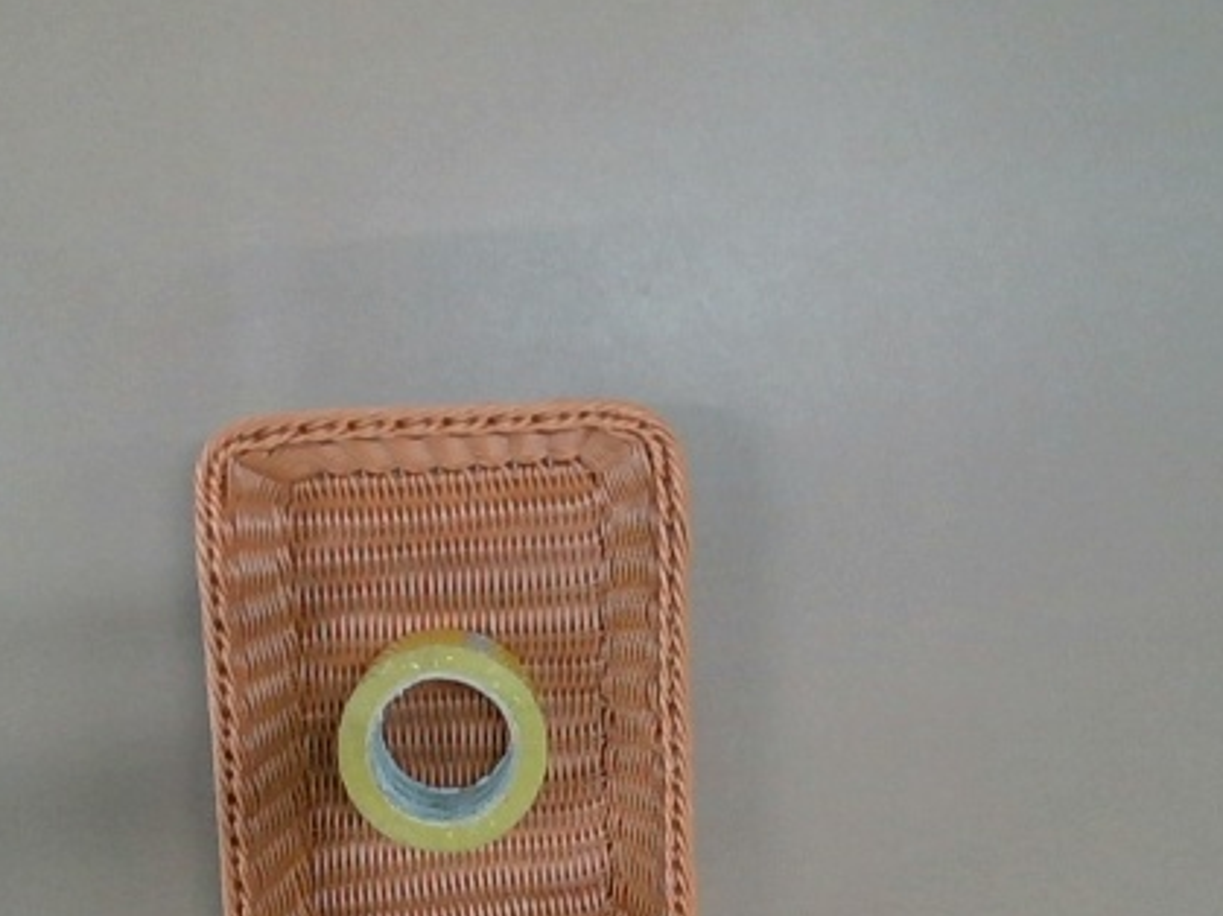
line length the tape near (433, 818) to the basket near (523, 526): 0.165 metres
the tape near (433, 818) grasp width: 0.109 metres
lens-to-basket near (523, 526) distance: 0.623 metres
